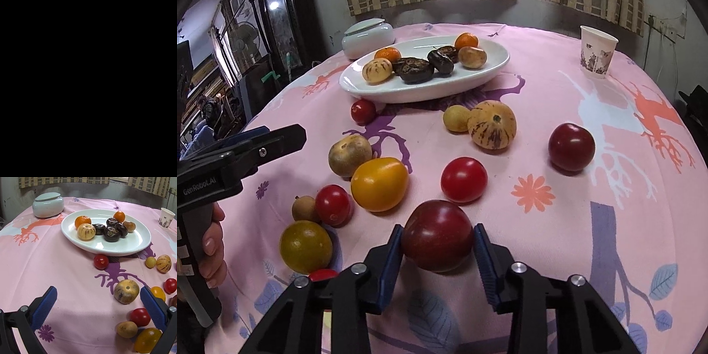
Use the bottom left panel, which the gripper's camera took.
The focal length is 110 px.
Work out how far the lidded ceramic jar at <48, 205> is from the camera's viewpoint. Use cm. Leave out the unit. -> 32.4
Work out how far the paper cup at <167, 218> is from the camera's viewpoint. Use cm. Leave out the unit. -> 31.2
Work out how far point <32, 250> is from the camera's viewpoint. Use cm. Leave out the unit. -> 23.2
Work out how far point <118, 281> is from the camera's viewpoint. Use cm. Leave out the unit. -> 18.8
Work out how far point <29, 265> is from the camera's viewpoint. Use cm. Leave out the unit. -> 20.1
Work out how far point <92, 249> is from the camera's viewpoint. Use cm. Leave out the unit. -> 19.6
